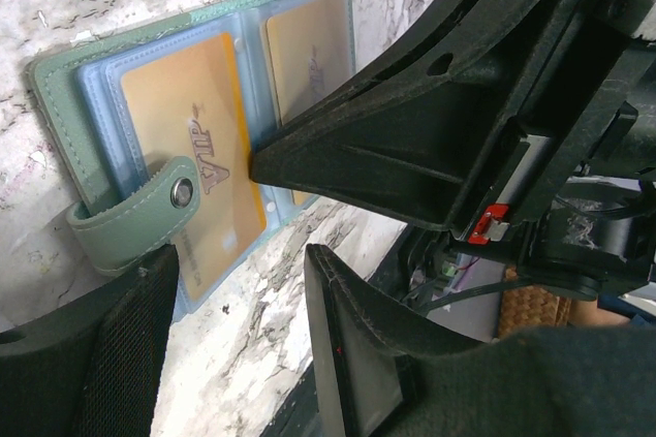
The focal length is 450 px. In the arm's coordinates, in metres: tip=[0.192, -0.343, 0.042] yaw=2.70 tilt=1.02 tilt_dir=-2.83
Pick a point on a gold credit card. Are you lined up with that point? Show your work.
Gold credit card: pixel (180, 89)
Going straight down, the gripper lands at: (194, 239)
Error right in the picture ≈ -0.004 m
Error up in the picture ≈ 0.053 m
Picture right, in the arm's axes = (cos(yaw), sin(yaw)) = (cos(2.70), sin(2.70)) = (-0.904, 0.427)
Picture up, in the arm's axes = (-sin(yaw), cos(yaw)) = (-0.427, -0.904)
Move = error right × picture right + error up × picture up = -0.004 × (-0.904, 0.427) + 0.053 × (-0.427, -0.904) = (-0.019, -0.050) m
Target = tip + move = (0.192, -0.343) + (-0.019, -0.050) = (0.173, -0.393) m
Distance to move = √((-0.019)² + (-0.050)²) = 0.053 m
Lined up (within 0.02 m)? 0.053 ≥ 0.02, so no
